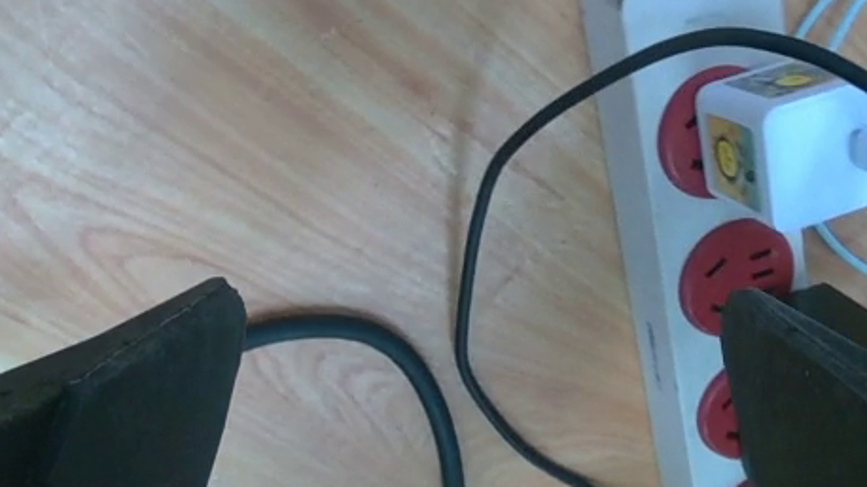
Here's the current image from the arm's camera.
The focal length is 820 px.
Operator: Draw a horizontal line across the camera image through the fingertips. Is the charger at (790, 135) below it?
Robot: no
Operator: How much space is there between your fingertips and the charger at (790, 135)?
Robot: 8.4 centimetres
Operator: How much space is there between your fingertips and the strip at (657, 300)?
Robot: 10.5 centimetres
